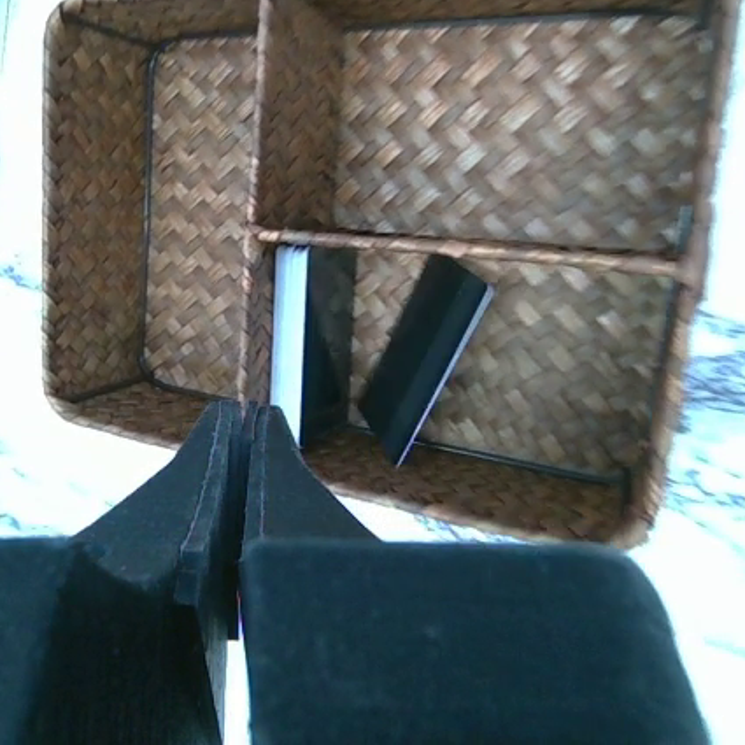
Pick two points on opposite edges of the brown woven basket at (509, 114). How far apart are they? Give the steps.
True size ≈ 26.3 cm
Opposite edges: (46, 181), (707, 244)
Apparent size = √((707 − 46)² + (244 − 181)²) = 664 px
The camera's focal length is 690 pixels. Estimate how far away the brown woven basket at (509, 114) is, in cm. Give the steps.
Distance = focal length × true size ÷ apparent size = 690 × 26.3 ÷ 664 = 27.3 cm
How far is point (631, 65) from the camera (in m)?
0.266
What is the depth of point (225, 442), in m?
0.114
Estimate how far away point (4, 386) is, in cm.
45.1
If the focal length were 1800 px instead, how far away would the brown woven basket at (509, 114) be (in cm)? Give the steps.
Distance = focal length × true size ÷ apparent size = 1800 × 26.3 ÷ 664 = 71.3 cm
